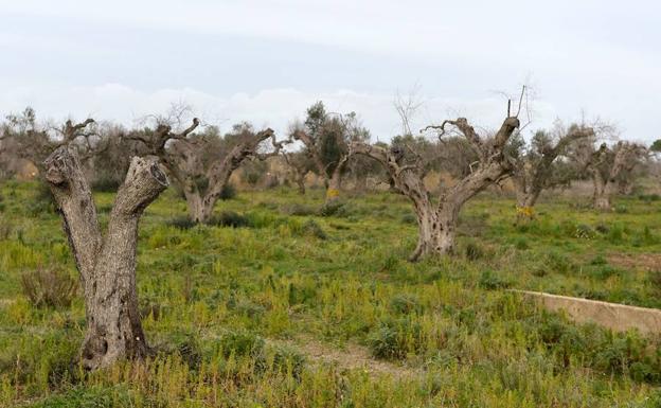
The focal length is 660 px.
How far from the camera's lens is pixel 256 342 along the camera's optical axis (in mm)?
7684

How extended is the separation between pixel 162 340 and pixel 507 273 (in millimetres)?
7732

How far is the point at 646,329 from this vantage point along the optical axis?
29.7 feet

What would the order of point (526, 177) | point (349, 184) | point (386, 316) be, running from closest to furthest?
point (386, 316)
point (526, 177)
point (349, 184)

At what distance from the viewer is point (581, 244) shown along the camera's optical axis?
19.3 m

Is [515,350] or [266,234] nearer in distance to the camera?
[515,350]

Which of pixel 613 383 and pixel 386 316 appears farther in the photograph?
pixel 386 316

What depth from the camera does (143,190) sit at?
22.9 feet

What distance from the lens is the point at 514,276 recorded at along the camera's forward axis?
522 inches

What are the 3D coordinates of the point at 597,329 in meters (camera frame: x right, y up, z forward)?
(3.68, -1.72, 9.02)

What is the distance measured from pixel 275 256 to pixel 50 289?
609cm

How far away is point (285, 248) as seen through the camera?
1634 centimetres

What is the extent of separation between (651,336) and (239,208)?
2307cm

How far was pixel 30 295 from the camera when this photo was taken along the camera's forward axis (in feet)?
33.2

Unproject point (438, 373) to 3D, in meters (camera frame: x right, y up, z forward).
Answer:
(1.14, -1.80, 6.98)

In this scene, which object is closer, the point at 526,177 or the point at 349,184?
the point at 526,177

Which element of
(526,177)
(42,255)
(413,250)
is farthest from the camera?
(526,177)

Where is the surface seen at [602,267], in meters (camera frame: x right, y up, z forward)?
(6.21, -1.45, 14.99)

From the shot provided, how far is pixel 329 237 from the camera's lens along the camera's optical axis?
19.3 m

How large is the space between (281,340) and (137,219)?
282 centimetres

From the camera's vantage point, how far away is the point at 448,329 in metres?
8.84

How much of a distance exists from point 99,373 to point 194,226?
13.3 m

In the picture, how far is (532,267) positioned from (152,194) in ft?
32.7
